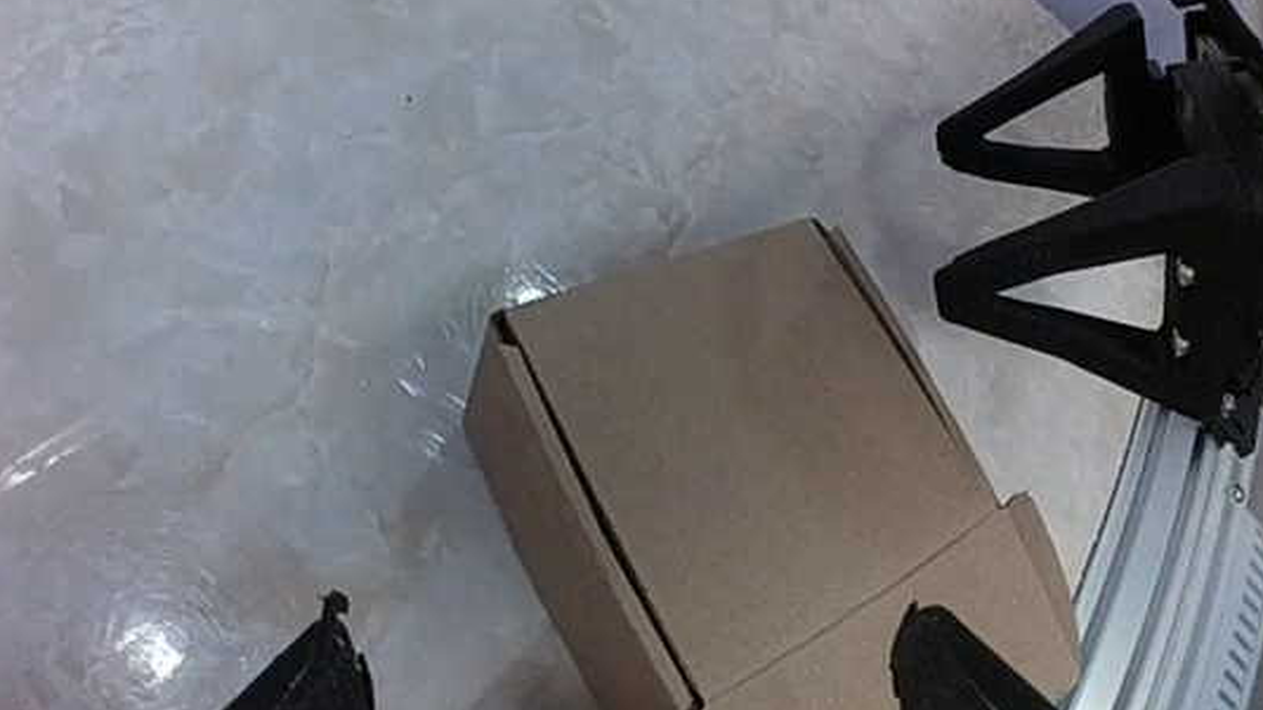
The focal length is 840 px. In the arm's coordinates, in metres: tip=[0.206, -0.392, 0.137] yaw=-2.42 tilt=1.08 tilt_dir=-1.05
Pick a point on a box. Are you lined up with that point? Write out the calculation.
Box: pixel (728, 463)
Going straight down, the gripper lands at: (465, 698)
Offset right in the image ≈ 0.050 m
Offset up in the image ≈ 0.053 m
Image right, in the arm's axes = (cos(yaw), sin(yaw)) = (cos(-2.42), sin(-2.42)) = (-0.751, -0.661)
Image up, in the arm's axes = (-sin(yaw), cos(yaw)) = (0.661, -0.751)
Move = offset right × image right + offset up × image up = 0.050 × (-0.751, -0.661) + 0.053 × (0.661, -0.751) = (-0.003, -0.073) m
Goal = tip + move = (0.206, -0.392) + (-0.003, -0.073) = (0.203, -0.465) m
Length of the move = √((-0.003)² + (-0.073)²) = 0.073 m
Lined up (within 0.02 m)? 0.073 ≥ 0.02, so no
